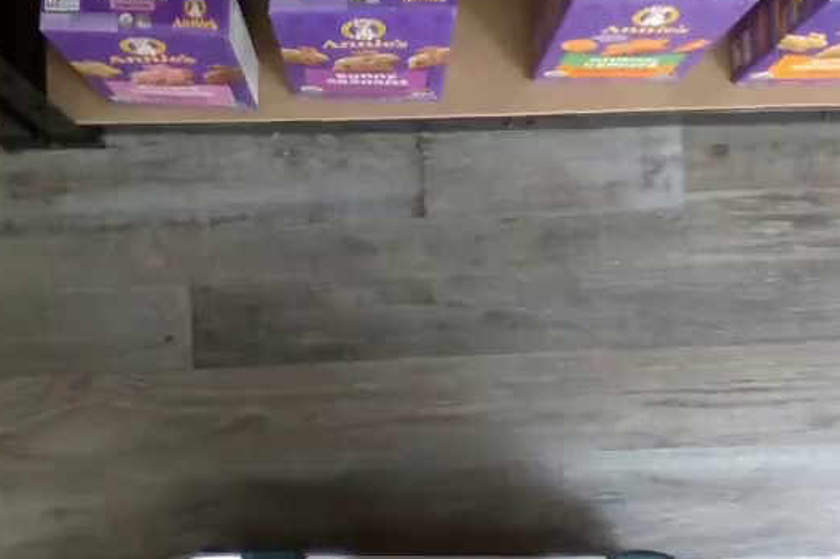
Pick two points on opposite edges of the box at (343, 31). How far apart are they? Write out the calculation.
Physical size ≈ 13.7 cm
Edge pixels: (276, 31), (453, 31)
Size in pixels = 453 − 276 = 177 px
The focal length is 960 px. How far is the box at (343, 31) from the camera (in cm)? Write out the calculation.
Depth = focal length × physical size ÷ size in pixels = 960 × 13.7 ÷ 177 = 74.3 cm
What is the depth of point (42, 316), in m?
0.97
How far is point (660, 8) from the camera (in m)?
0.74
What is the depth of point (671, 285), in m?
0.97
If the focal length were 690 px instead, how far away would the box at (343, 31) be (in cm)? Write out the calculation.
Depth = focal length × physical size ÷ size in pixels = 690 × 13.7 ÷ 177 = 53.4 cm
